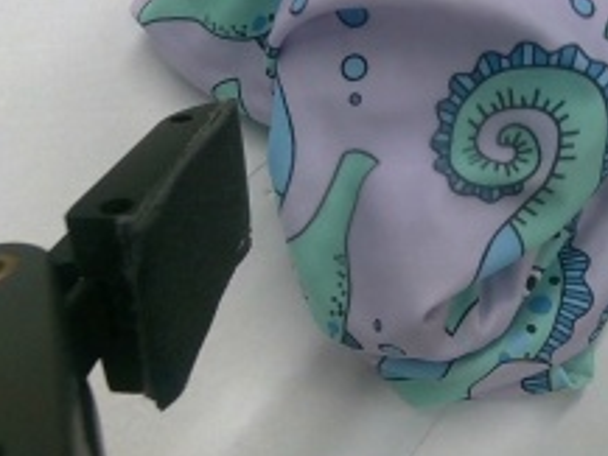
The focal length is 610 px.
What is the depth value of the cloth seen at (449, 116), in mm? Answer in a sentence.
Seen from the camera, the cloth seen at (449, 116) lies at a depth of 130 mm.
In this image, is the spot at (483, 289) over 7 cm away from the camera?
yep
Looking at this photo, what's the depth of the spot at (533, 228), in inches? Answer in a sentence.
The distance between the lens and the spot at (533, 228) is 5.1 in.
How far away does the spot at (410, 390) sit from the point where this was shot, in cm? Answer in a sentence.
From the lens, the spot at (410, 390) is about 16.5 cm away.
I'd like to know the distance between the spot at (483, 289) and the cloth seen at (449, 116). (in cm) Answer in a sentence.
The 3D distance between the spot at (483, 289) and the cloth seen at (449, 116) comes to 4.3 cm.
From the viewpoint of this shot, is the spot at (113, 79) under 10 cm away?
nope
